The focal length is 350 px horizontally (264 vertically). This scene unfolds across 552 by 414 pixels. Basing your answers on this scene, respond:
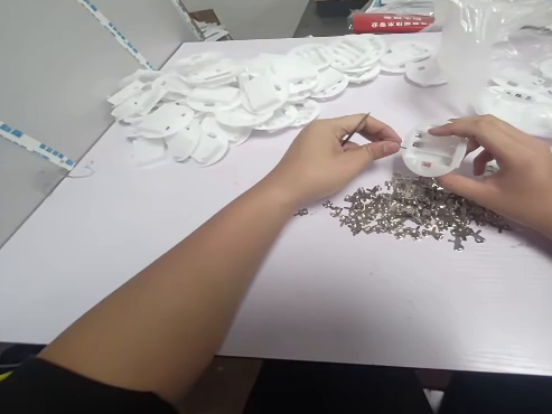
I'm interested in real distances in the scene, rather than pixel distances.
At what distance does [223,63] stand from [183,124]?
0.116 meters

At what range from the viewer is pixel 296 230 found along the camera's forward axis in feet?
1.196

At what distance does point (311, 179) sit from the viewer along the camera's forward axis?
29.4cm

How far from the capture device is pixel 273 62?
1.424 ft

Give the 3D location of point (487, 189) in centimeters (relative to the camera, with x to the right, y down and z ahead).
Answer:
(16.5, -1.4, 25.7)

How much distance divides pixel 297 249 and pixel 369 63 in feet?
1.088

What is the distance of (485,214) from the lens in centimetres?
31.3

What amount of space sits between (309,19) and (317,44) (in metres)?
0.498

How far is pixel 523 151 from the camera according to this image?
0.736 ft

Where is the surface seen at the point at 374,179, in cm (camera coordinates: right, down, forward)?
(10.4, -3.6, 36.8)

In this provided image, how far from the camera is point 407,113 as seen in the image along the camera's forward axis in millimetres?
400

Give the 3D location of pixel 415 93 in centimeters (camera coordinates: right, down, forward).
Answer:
(18.6, -19.8, 42.2)

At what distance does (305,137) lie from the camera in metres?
0.293

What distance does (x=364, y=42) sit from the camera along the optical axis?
0.417 meters

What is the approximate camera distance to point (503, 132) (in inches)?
9.03
